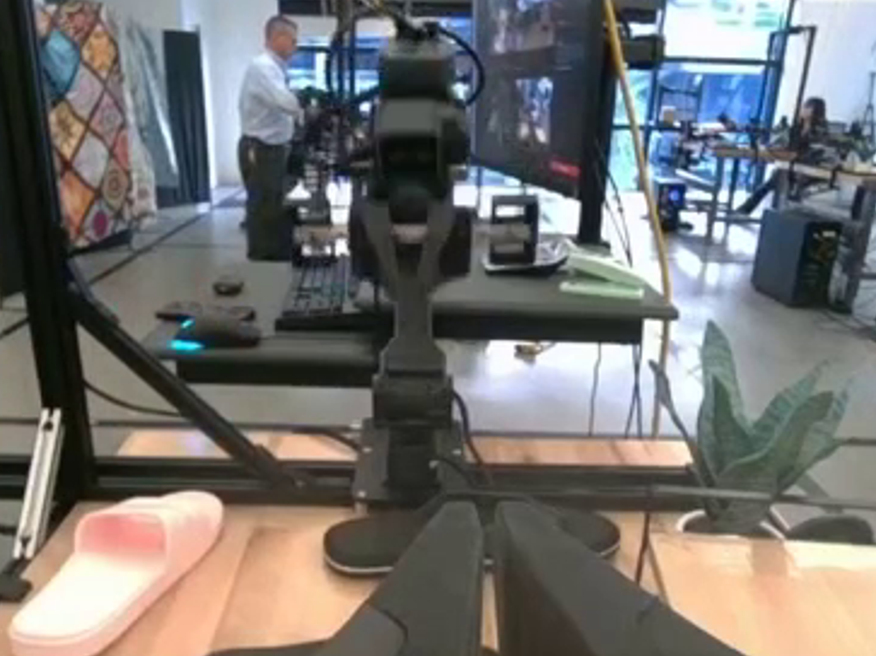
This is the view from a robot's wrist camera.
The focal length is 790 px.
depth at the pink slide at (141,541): 27.4 inches
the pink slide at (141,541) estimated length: 8.5 inches
